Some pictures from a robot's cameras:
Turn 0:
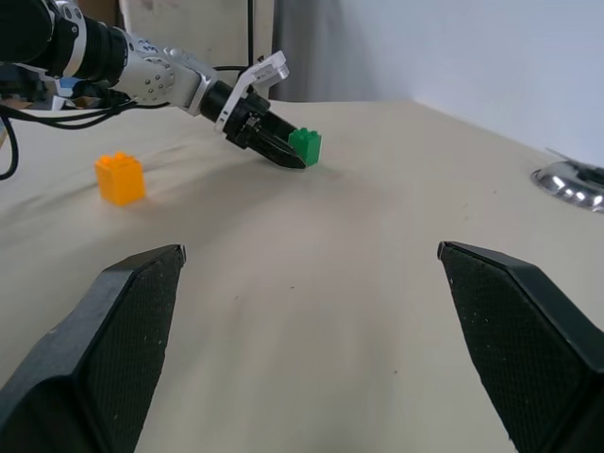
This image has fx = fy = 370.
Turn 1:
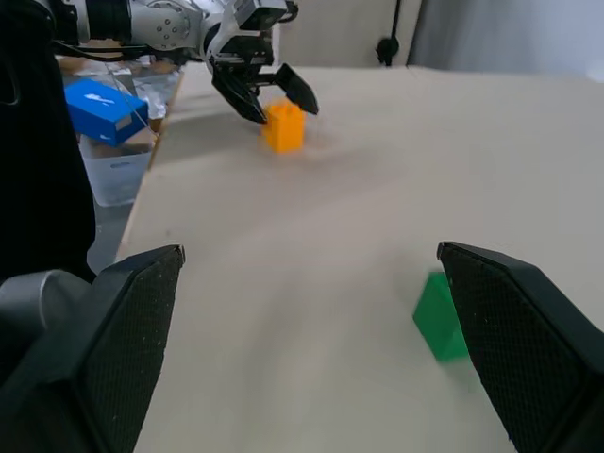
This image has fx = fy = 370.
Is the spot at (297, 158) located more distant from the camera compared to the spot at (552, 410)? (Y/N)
Y

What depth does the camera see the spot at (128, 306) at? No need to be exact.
Close to 0.07 m.

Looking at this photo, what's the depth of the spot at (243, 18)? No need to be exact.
The spot at (243, 18) sits about 0.35 m away.

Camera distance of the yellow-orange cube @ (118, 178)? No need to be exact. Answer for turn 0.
Depth: 0.35 m.

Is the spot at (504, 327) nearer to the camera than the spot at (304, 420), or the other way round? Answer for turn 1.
I'd say the spot at (504, 327).

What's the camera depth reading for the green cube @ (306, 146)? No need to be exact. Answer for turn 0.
The camera is 0.46 m from the green cube @ (306, 146).

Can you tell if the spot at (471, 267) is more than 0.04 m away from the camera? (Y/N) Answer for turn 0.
Y

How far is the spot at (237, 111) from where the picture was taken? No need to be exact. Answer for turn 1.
Roughly 0.39 m from the viewpoint.

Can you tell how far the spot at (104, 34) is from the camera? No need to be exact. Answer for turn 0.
Estimated at 0.34 m.

